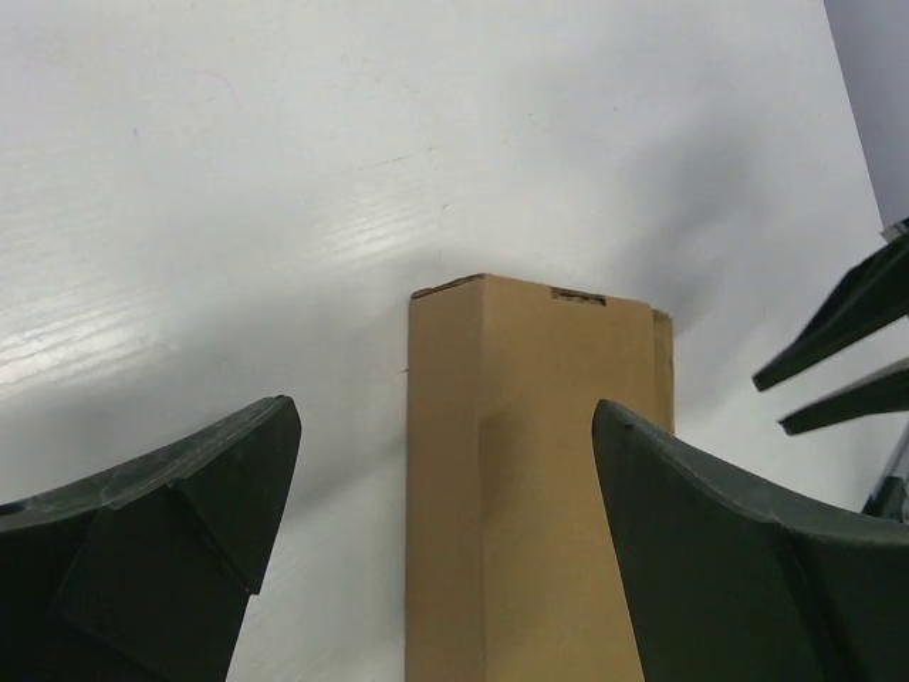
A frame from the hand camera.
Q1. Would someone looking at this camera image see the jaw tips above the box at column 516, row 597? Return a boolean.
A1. True

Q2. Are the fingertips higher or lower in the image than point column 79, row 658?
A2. Higher

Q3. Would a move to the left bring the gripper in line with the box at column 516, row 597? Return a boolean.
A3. False

